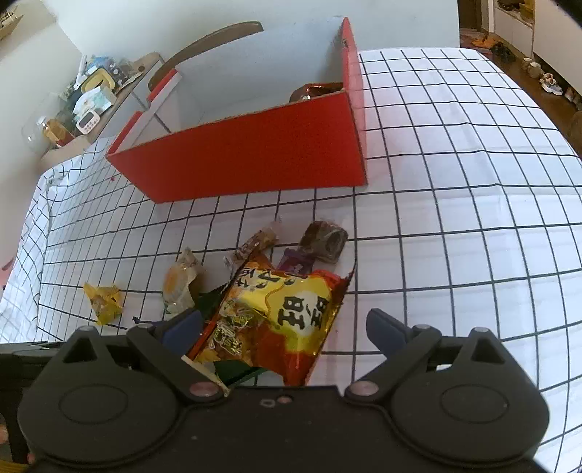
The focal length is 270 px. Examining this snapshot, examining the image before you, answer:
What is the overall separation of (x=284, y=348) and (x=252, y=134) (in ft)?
0.513

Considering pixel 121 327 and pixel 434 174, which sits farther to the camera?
pixel 121 327

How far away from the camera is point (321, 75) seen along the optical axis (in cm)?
32.5

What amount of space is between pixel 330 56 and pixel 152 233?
33.3cm

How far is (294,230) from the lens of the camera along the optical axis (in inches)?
9.71

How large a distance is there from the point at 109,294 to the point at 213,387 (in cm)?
27.4

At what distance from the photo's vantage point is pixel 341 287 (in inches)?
6.73

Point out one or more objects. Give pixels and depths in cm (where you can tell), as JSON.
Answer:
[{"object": "brown wrapped snack", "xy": [316, 91]}, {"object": "wooden chair", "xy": [207, 47]}, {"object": "cluttered shelf", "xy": [91, 102], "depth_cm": 63.5}, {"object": "brown roll", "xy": [325, 239], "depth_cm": 20.5}, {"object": "yellow-and-red chips bag", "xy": [276, 316], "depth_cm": 14.9}, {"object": "yellow triangular packet", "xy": [103, 302], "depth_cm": 25.3}]

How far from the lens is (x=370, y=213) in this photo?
22.8 centimetres

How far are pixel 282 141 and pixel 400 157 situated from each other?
0.125 metres

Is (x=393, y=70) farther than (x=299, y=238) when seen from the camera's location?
Yes

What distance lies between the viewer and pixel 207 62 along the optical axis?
327 mm

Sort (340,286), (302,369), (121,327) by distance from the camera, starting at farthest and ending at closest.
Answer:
(121,327)
(340,286)
(302,369)

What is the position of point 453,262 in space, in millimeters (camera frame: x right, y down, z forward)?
(132, 12, 183)

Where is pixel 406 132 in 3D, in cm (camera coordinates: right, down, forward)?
(13.3, -12.6, 25.7)

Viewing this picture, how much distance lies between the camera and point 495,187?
194 mm

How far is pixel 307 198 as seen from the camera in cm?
25.9

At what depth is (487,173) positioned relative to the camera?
203mm
